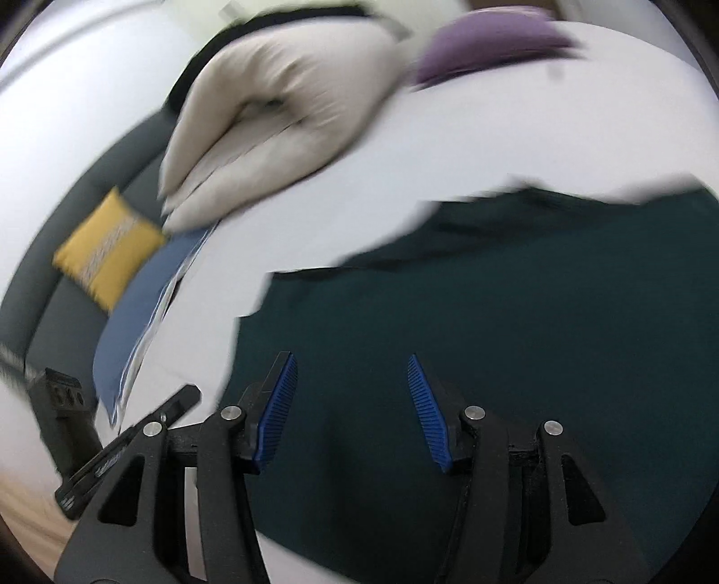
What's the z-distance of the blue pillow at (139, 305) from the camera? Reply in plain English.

Roughly 0.731 m from the viewpoint.

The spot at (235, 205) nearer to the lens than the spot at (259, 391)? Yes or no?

No.

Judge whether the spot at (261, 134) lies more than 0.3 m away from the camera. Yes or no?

Yes.

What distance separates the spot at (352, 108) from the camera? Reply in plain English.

Estimated at 0.504 m.

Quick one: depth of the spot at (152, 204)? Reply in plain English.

The camera is 1.031 m from the spot at (152, 204).

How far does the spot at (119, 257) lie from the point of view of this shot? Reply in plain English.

Depth: 0.839 m.

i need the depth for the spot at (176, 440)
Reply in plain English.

I'd say 0.062 m.

